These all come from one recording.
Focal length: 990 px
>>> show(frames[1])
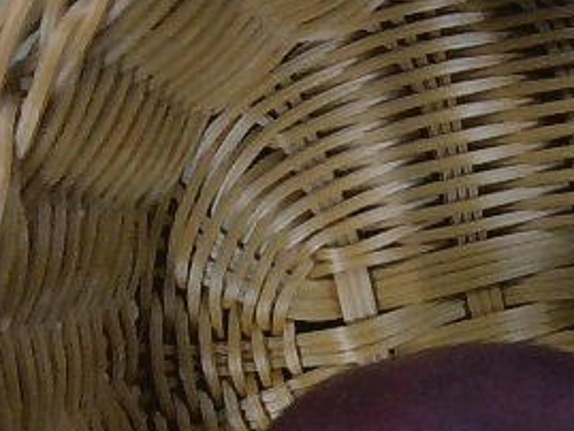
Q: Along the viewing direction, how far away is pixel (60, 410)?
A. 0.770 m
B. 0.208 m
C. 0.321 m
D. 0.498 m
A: B
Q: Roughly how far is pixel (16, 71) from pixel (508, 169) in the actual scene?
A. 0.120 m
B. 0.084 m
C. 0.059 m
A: A
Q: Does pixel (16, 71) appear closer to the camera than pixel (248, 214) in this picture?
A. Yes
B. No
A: A
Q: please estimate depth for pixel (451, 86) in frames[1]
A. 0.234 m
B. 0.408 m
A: A
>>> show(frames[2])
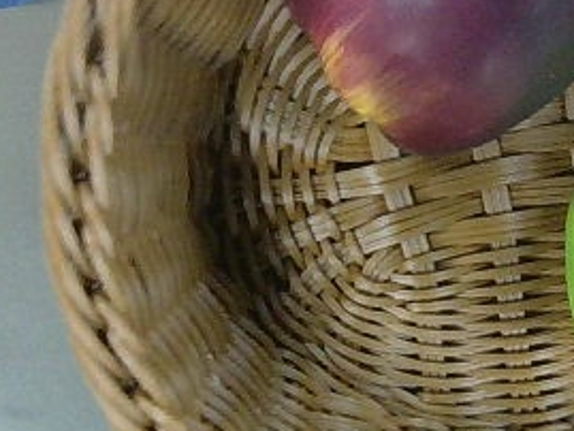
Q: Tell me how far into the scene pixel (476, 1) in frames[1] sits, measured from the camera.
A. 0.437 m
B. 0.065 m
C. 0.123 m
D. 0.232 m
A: D
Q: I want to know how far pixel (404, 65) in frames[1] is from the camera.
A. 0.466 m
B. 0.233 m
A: B
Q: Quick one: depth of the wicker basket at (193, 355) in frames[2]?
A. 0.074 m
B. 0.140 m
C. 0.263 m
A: C
